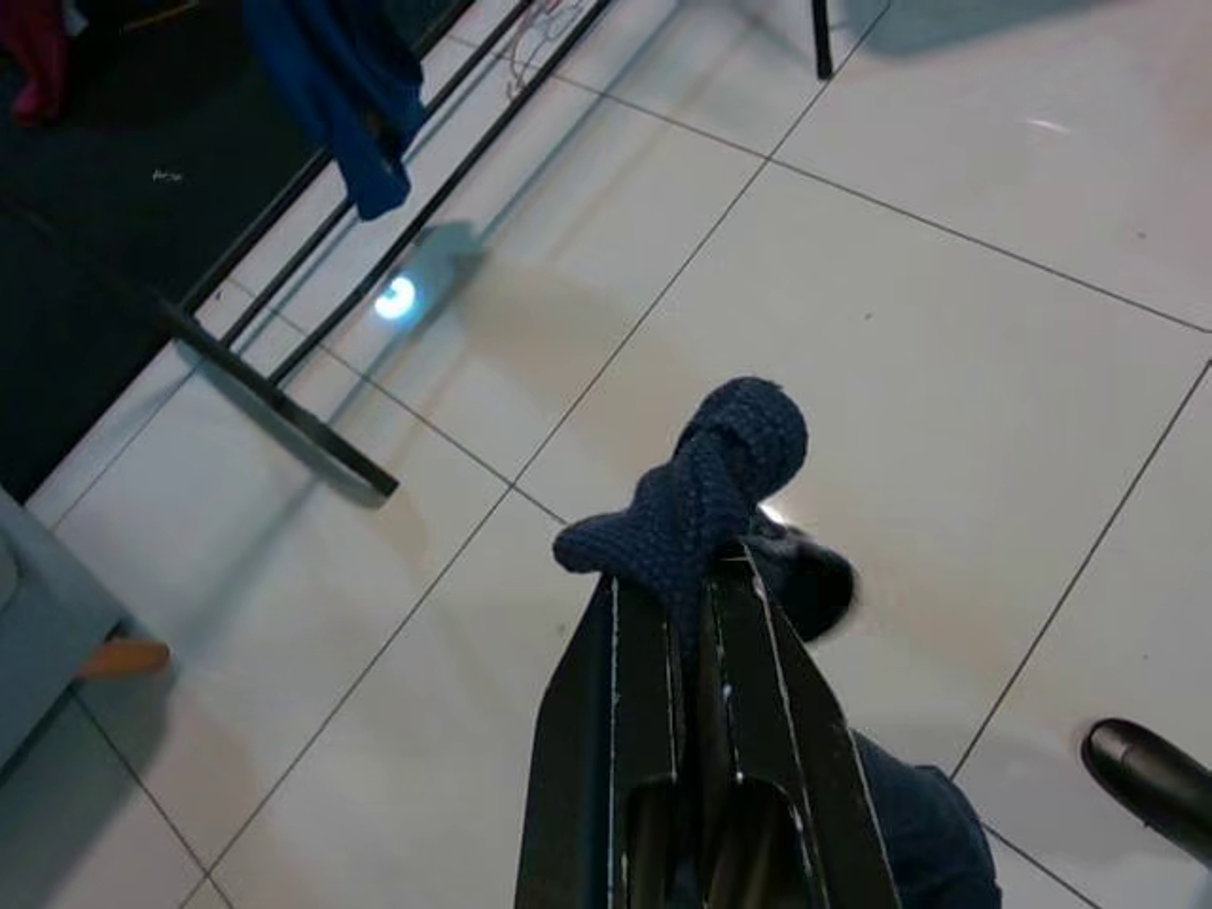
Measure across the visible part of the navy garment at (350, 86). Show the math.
True size ≈ 14.7 cm
Edges: (299, 117), (410, 51)
Apparent size = sqrt((410 - 299)^2 + (117 - 51)^2) = 129 px
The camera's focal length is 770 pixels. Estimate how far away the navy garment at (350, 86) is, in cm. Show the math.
Depth = focal length * true size / apparent size = 770 * 14.7 / 129 = 87.7 cm
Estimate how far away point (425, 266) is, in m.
1.136
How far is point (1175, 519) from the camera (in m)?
0.782
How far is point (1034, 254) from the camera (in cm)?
92.2
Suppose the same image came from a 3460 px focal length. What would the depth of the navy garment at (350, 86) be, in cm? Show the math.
Depth = focal length * true size / apparent size = 3460 * 14.7 / 129 = 394.3 cm
